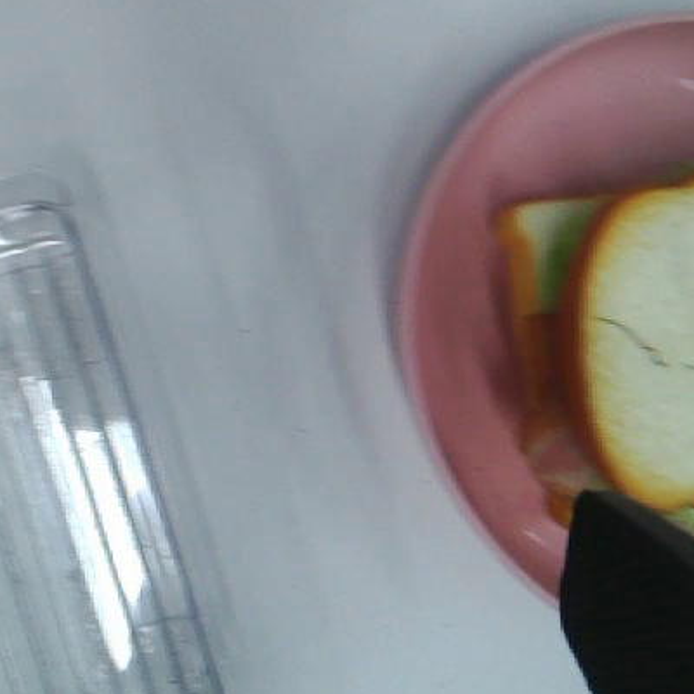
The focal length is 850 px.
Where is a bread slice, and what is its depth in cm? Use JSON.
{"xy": [677, 301], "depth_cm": 25.1}
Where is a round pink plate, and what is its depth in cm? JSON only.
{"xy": [646, 96], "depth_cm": 29.6}
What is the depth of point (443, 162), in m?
0.275
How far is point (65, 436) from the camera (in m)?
0.295
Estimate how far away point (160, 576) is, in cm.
29.9
